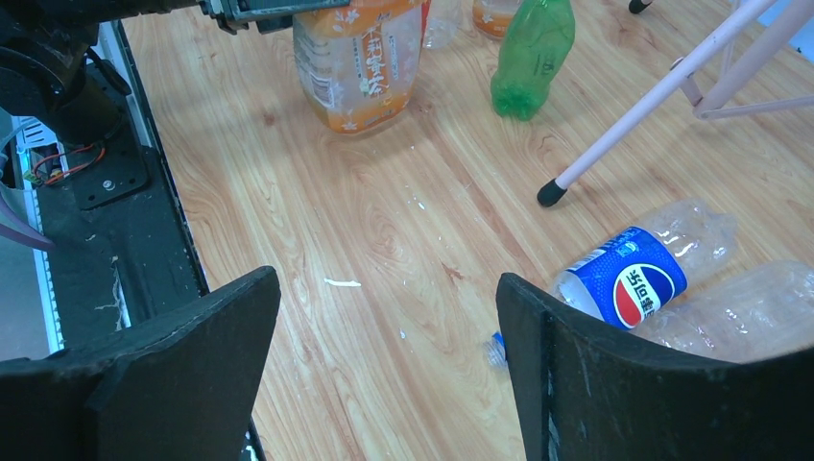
Is it the green bottle at 538,40 or the orange bottle at 357,40 that is closer to the gripper's fingertips?
a: the green bottle
b: the orange bottle
b: the orange bottle

To land on the Pepsi bottle at 671,250, should the orange bottle at 357,40 move up or down on screen?
a: down
b: up
a: down

left or right: which way does the Pepsi bottle at 671,250 go to reach the green bottle at 538,40?
a: right
b: left
b: left

